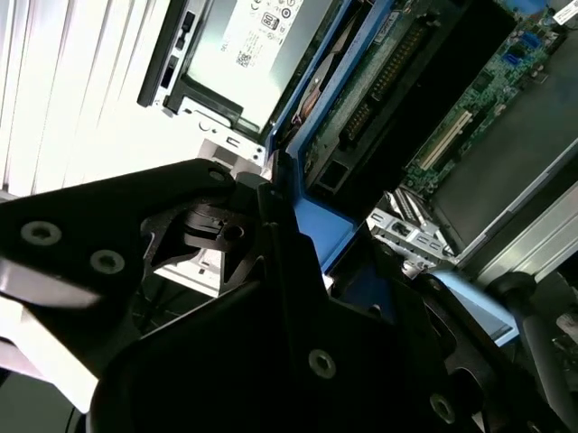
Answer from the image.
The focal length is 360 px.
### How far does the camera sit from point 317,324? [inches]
Roughly 2.9 in.

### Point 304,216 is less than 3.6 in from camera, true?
No.

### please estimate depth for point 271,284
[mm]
Roughly 83 mm.

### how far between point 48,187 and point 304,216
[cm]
Roughly 53.3 cm.

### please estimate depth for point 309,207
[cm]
Roughly 13.0 cm.

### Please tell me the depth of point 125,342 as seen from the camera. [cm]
Roughly 6.7 cm.

